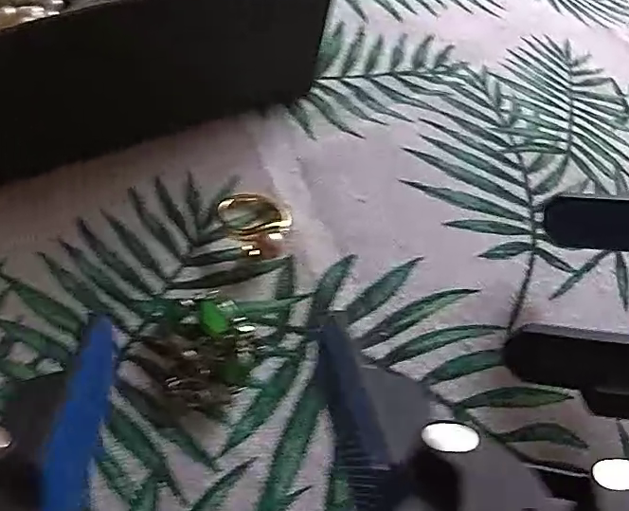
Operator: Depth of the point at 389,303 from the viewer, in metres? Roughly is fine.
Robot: The camera is 0.17 m from the point at 389,303.
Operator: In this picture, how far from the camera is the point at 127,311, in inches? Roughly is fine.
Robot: I'd say 6 in.
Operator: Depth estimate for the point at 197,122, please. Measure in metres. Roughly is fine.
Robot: The camera is 0.19 m from the point at 197,122.
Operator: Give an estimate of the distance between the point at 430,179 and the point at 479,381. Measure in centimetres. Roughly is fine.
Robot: About 7 cm apart.
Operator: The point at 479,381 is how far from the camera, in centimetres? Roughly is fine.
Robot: About 16 cm from the camera.
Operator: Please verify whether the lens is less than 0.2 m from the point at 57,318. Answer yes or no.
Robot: yes
